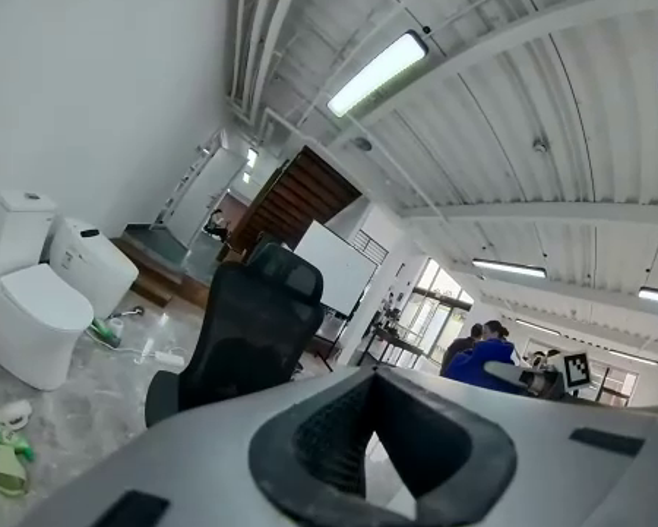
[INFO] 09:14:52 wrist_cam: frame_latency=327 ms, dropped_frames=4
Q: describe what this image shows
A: A tilted wide-angle view of a bright indoor workspace, with a black mesh office chair behind a grey surface, toilets along the left wall and people in the background.
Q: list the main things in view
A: Toilets, a black office chair, a whiteboard, green slippers, ceiling lights, people and a black-and-white marker.
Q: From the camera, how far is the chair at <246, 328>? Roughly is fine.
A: Roughly 0.9 metres from the viewpoint.
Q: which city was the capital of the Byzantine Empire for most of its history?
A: Constantinople was its capital for most of its history.
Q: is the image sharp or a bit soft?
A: A bit soft, with wide-angle distortion.
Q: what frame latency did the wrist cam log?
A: The wrist cam logged a frame latency of 327 ms.
